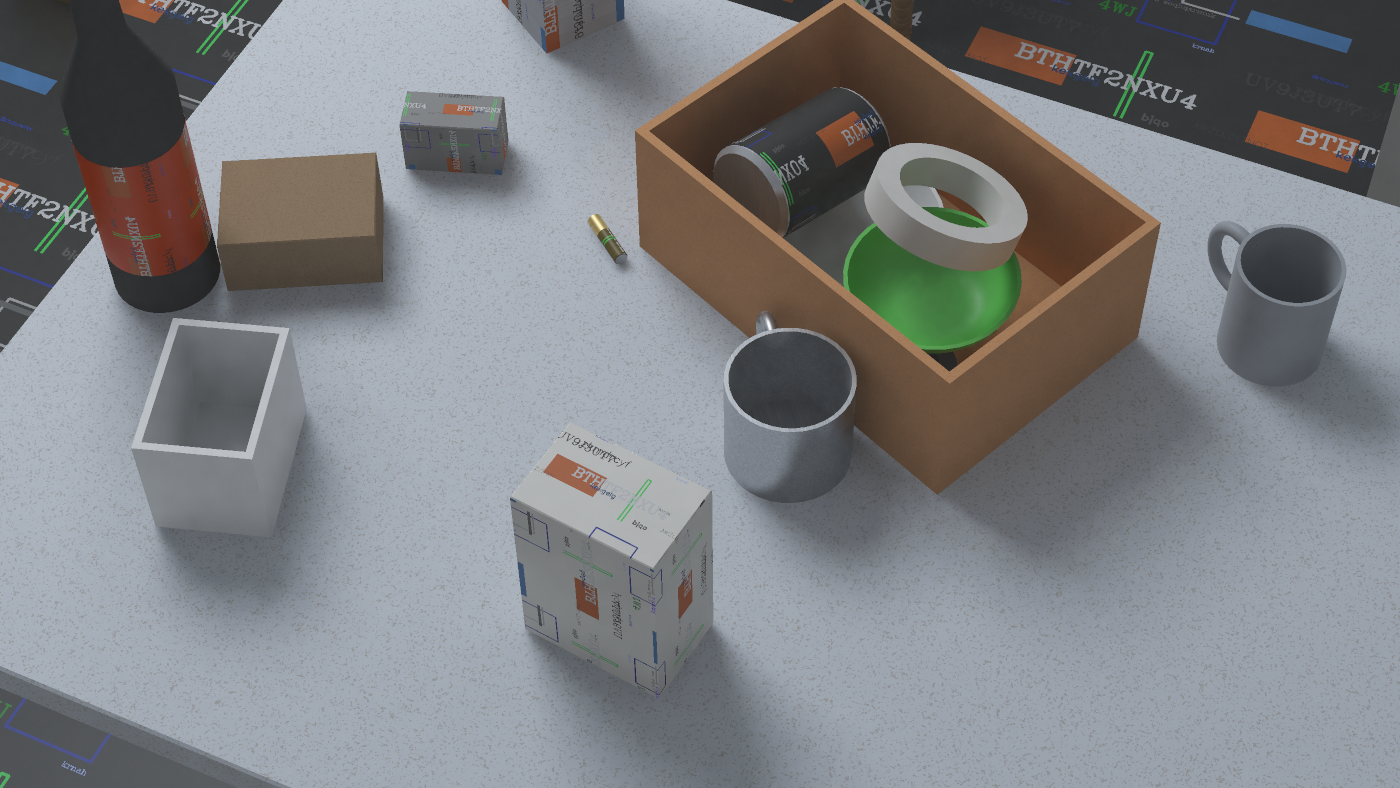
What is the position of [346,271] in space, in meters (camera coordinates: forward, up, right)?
(1.786, 0.087, -0.251)

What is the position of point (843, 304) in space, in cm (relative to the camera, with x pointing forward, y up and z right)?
(163.3, 5.8, 9.3)

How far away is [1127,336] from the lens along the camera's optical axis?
1.75 meters

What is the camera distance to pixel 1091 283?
1.65m

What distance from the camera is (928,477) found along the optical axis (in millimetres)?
1675

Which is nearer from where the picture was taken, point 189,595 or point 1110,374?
point 189,595

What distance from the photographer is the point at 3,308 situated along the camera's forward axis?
295.2cm

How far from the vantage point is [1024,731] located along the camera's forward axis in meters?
1.57

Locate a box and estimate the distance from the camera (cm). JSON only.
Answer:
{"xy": [301, 221], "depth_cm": 176.8}

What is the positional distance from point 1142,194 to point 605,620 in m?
0.56

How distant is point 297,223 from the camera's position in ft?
5.79

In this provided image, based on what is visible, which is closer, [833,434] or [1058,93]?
[833,434]

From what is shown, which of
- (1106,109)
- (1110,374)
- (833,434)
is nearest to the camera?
(833,434)

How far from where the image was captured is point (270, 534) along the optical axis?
166.0 centimetres

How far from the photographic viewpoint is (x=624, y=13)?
1957mm

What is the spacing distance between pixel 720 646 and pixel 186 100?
176.7 cm

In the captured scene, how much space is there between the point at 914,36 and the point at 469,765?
184.6cm

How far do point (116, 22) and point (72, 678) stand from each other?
1.371 feet
